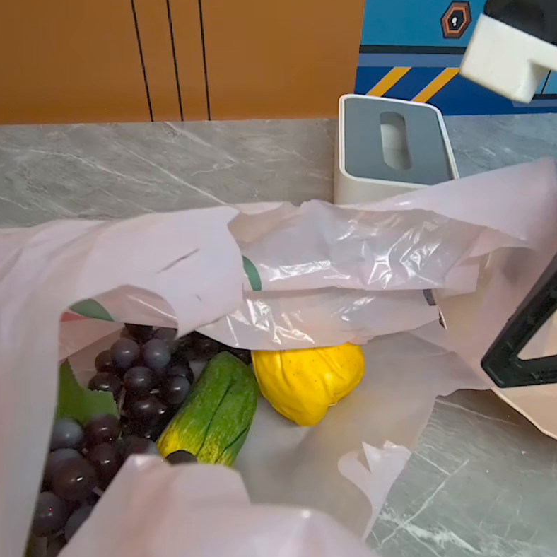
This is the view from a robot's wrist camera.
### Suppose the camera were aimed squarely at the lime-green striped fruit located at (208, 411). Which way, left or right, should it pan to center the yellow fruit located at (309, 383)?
right

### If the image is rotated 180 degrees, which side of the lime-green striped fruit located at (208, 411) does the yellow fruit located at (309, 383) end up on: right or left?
left

